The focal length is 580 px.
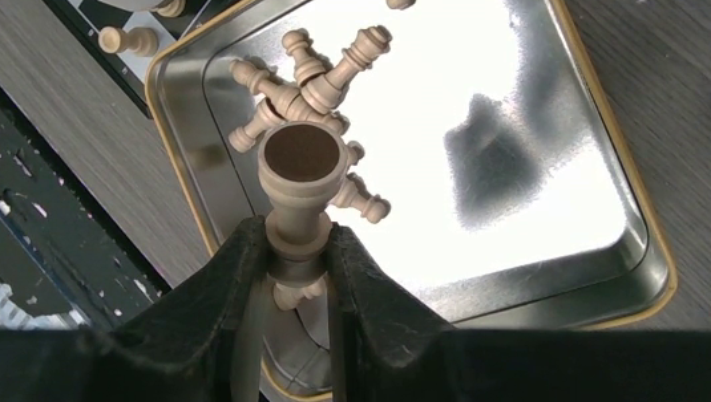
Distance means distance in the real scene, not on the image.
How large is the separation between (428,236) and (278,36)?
13.0cm

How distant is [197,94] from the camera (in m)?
0.31

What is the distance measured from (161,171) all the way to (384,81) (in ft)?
0.49

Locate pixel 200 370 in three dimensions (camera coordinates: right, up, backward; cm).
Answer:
(-1.9, -2.1, -7.0)

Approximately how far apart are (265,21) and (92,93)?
0.431ft

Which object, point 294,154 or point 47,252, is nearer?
point 294,154

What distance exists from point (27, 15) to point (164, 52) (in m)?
0.16

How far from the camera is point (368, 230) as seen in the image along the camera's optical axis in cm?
30.8

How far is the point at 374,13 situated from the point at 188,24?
0.331ft

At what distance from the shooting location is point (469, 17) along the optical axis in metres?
0.27

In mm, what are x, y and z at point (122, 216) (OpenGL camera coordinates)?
(-150, -10, -359)

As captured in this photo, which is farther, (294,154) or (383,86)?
(383,86)

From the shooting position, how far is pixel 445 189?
29.2cm

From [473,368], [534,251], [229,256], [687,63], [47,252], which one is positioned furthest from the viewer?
[47,252]

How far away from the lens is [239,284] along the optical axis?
10.2 cm

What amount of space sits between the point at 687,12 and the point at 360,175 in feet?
0.53

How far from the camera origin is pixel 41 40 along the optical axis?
0.35 meters

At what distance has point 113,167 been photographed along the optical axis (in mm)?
353

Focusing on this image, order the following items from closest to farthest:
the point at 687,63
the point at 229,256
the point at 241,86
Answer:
1. the point at 229,256
2. the point at 687,63
3. the point at 241,86

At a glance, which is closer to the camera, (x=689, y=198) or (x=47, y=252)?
(x=689, y=198)

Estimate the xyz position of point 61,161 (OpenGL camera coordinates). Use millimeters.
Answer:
(-196, 26, -367)

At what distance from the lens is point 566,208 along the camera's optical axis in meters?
0.28

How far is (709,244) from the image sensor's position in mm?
268
